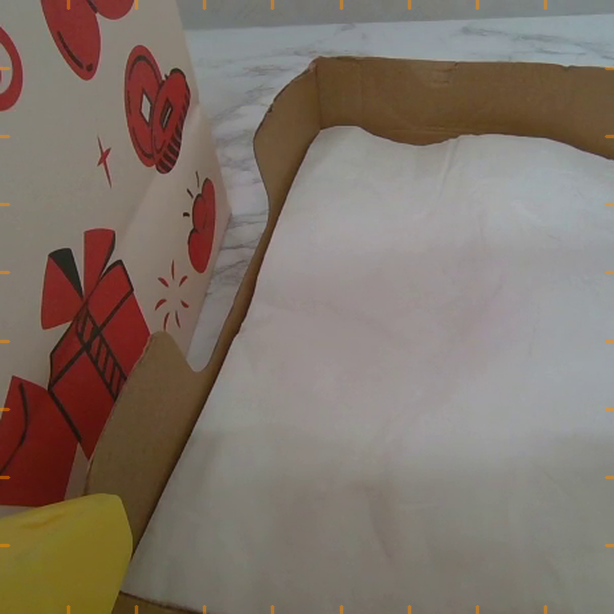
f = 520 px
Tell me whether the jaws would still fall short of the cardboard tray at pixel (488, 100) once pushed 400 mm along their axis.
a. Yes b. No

b

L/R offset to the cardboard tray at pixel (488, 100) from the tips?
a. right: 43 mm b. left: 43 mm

a

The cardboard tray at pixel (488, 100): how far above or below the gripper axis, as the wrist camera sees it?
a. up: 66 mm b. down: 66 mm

a

